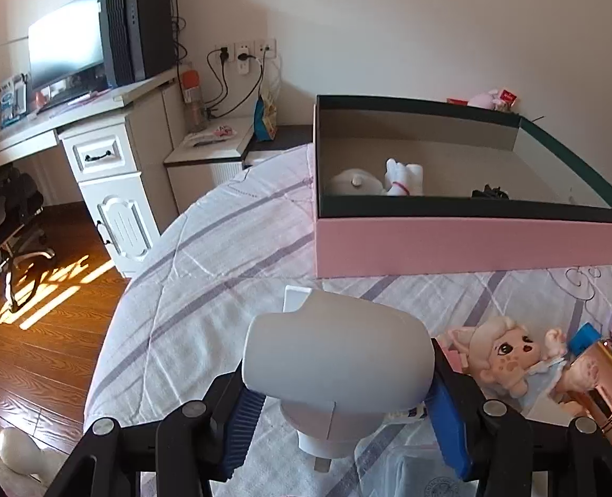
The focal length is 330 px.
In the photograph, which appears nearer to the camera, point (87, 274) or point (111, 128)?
point (111, 128)

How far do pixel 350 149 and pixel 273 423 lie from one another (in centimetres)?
29.4

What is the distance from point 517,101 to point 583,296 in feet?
4.739

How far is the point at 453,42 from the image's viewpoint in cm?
105.1

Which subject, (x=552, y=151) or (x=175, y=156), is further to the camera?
(x=175, y=156)

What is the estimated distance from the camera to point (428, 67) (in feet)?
3.728

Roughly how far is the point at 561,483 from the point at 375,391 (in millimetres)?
57

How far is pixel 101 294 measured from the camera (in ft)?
3.823

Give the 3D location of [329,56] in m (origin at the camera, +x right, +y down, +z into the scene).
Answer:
(0.076, -0.778, 1.149)

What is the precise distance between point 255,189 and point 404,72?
3.909ft

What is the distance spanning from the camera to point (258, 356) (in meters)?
0.081

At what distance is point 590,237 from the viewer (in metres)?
0.182

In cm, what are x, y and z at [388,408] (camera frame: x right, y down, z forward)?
(2.2, 4.5, 8.1)

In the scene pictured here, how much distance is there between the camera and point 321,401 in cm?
8.1

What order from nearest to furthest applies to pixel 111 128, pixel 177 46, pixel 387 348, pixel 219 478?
pixel 219 478, pixel 387 348, pixel 111 128, pixel 177 46

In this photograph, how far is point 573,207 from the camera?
0.169 m

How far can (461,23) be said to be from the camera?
0.988 metres
